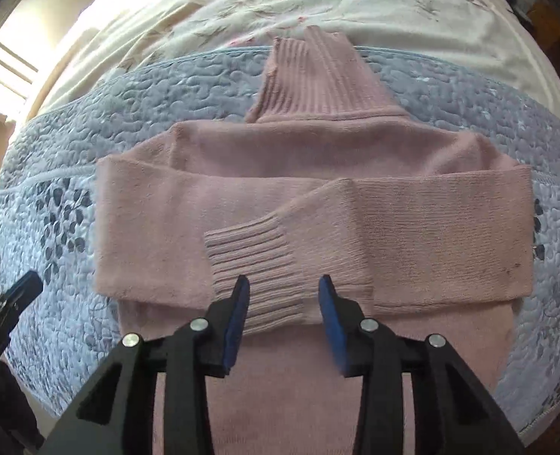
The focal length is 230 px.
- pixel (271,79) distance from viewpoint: 8.4 inches
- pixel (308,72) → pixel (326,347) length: 11.3 inches
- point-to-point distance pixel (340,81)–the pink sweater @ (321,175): 4.3 inches
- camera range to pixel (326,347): 7.2 inches
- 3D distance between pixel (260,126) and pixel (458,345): 11.7 inches
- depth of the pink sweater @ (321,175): 8.3 inches
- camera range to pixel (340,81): 8.1 inches
